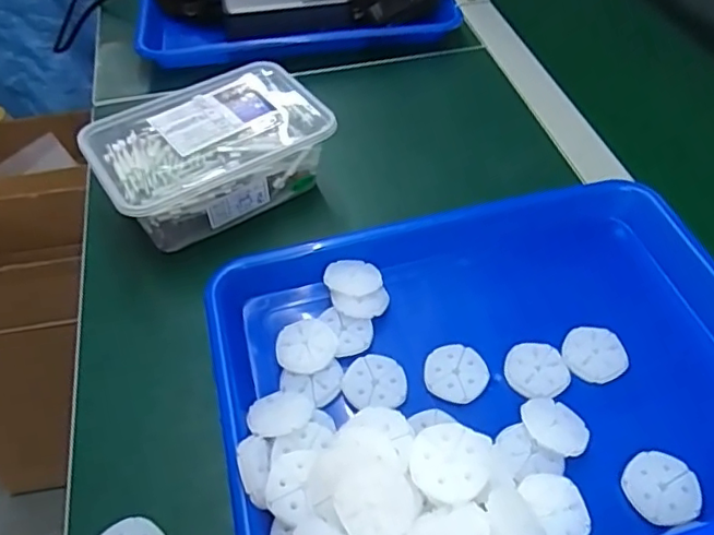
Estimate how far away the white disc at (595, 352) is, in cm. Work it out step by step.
Opposite edges: (561, 355), (627, 355)
Real size ≈ 4.2 cm
Size in pixels = 627 − 561 = 66 px
Focal length ≈ 620 px
Distance from the camera = focal length × real size ÷ size in pixels = 620 × 4.2 ÷ 66 = 39.5 cm
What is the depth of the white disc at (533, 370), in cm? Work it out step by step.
Opposite edges: (503, 371), (569, 371)
Real size ≈ 4.1 cm
Size in pixels = 569 − 503 = 66 px
Distance from the camera = focal length × real size ÷ size in pixels = 620 × 4.1 ÷ 66 = 38.5 cm
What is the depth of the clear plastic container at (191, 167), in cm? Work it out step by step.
Opposite edges: (109, 200), (325, 104)
Real size ≈ 18.9 cm
Size in pixels = √((325 − 109)² + (200 − 104)²) = 236 px
Distance from the camera = focal length × real size ÷ size in pixels = 620 × 18.9 ÷ 236 = 49.7 cm
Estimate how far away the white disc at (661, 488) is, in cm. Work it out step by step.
Opposite edges: (621, 488), (700, 488)
Real size ≈ 4.3 cm
Size in pixels = 700 − 621 = 79 px
Distance from the camera = focal length × real size ÷ size in pixels = 620 × 4.3 ÷ 79 = 33.7 cm
